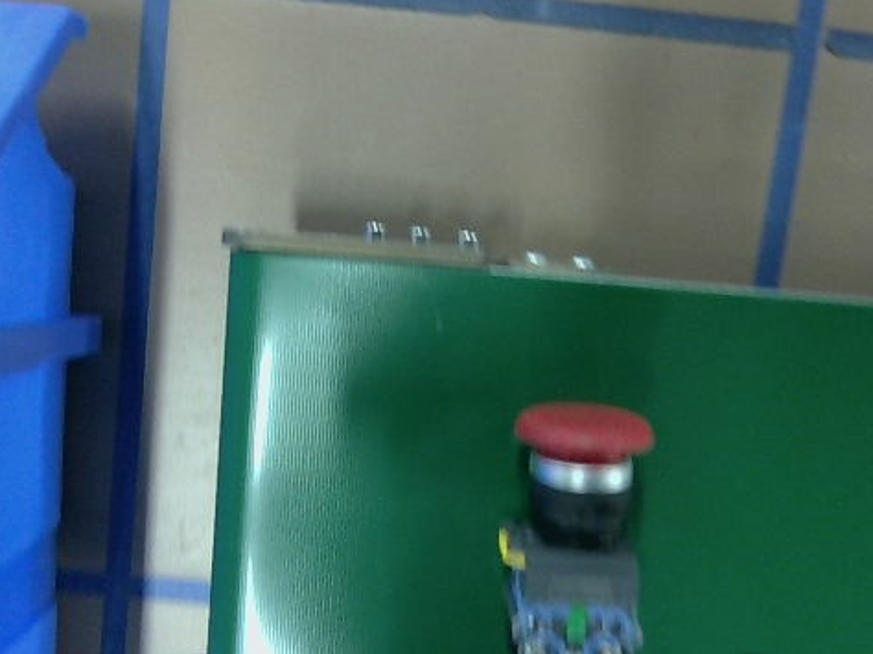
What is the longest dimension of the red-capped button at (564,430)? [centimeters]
In real life, the red-capped button at (564,430) is about 4.1 cm long.

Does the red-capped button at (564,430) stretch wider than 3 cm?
No.

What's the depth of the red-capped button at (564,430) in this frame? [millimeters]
The camera sees the red-capped button at (564,430) at a depth of 256 mm.

